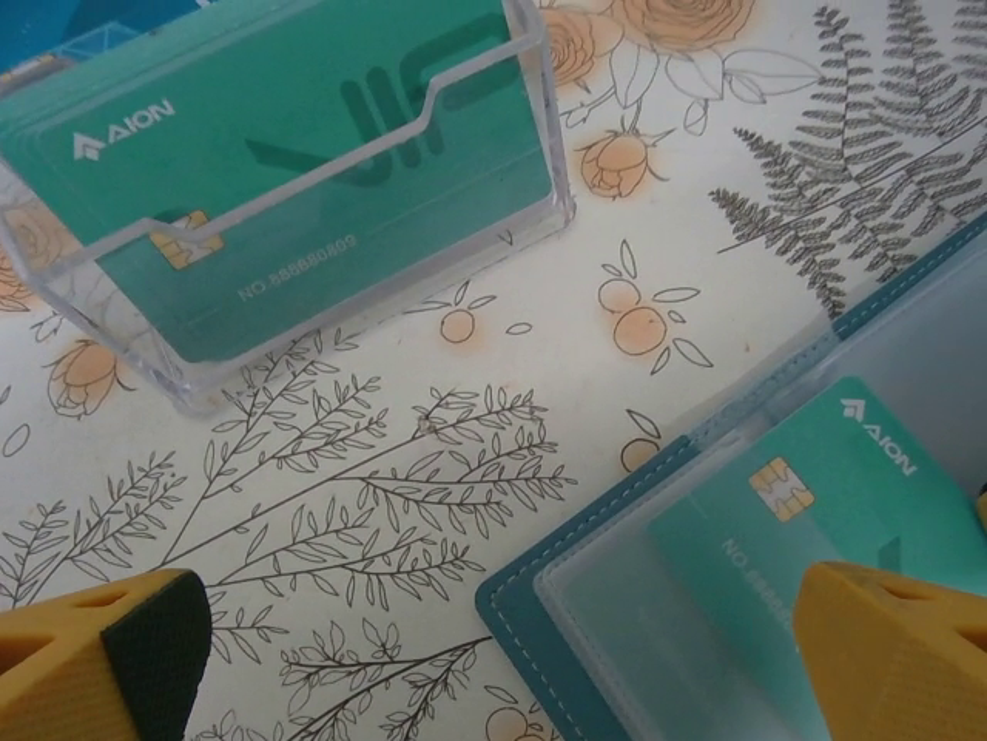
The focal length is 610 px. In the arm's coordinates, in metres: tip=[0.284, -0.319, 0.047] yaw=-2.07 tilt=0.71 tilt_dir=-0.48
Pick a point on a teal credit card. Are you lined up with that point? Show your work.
Teal credit card: at (838, 485)
Going straight down, the gripper lands at: (503, 581)
Error right in the image ≈ 0.067 m
Error up in the image ≈ 0.017 m
Image right, in the arm's axes = (cos(yaw), sin(yaw)) = (cos(-2.07), sin(-2.07)) = (-0.479, -0.878)
Image up, in the arm's axes = (-sin(yaw), cos(yaw)) = (0.878, -0.479)
Move = error right × image right + error up × image up = 0.067 × (-0.479, -0.878) + 0.017 × (0.878, -0.479) = (-0.017, -0.067) m
Target = tip + move = (0.284, -0.319) + (-0.017, -0.067) = (0.267, -0.386) m
Length of the move = √((-0.017)² + (-0.067)²) = 0.069 m
Lined up (within 0.02 m)? 0.069 ≥ 0.02, so no
